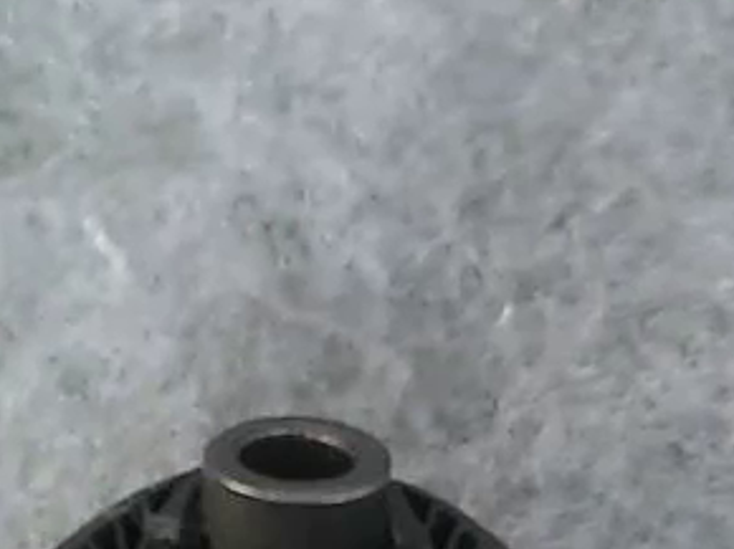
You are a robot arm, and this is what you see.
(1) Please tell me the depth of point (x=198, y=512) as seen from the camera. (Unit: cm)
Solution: approximately 12.0 centimeters
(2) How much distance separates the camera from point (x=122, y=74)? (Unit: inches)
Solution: approximately 5.4 inches
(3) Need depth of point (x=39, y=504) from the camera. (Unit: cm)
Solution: approximately 13.6 centimeters
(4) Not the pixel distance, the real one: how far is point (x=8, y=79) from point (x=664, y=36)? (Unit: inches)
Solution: approximately 3.1 inches
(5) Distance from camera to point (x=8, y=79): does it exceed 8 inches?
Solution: no
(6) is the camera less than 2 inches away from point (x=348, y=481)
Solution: no
